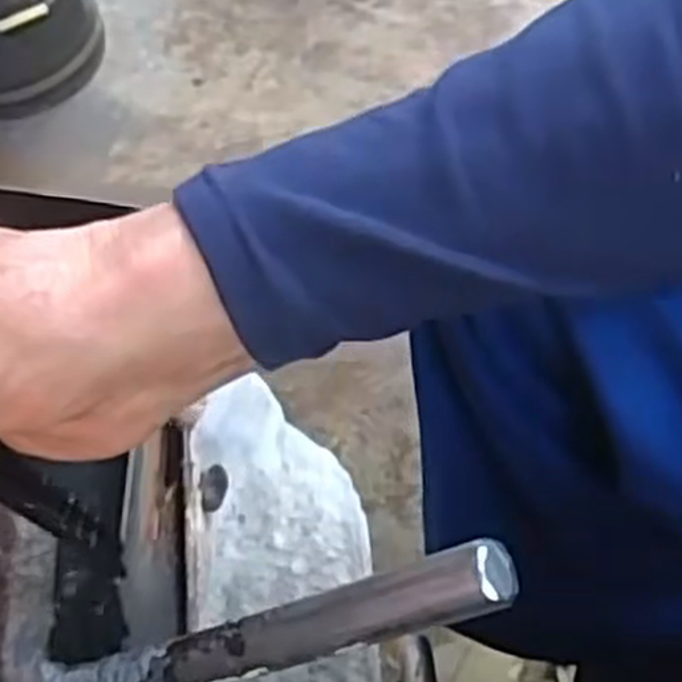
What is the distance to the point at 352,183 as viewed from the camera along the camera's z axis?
0.863 feet

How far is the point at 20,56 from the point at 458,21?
2.477 ft

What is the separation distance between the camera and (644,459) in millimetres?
346

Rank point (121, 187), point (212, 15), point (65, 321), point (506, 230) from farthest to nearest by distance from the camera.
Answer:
point (212, 15) > point (121, 187) > point (506, 230) > point (65, 321)

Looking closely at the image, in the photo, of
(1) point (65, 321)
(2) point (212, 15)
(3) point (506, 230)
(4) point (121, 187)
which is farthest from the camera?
(2) point (212, 15)

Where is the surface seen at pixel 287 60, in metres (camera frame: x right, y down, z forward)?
(-0.090, -0.474, 1.765)

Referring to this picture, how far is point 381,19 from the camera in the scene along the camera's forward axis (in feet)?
5.926

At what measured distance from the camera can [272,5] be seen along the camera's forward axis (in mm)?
1848

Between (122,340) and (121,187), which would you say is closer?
(122,340)

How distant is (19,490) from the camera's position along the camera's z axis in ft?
0.968

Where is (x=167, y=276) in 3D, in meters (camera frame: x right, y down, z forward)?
(-0.042, -0.015, 0.247)

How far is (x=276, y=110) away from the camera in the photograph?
5.551ft

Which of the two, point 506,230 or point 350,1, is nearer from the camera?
point 506,230

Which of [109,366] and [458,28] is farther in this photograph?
[458,28]

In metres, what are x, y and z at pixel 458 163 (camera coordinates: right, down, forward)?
(0.031, -0.046, 0.267)

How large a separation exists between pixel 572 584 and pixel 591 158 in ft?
0.948

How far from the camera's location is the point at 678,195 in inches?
10.85

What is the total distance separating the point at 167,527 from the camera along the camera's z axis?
45.4cm

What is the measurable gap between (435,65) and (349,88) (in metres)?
0.153

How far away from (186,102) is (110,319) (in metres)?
1.533

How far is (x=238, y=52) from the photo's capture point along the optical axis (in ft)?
5.917

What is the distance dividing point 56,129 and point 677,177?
1.606 metres

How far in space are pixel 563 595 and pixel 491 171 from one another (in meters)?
0.303
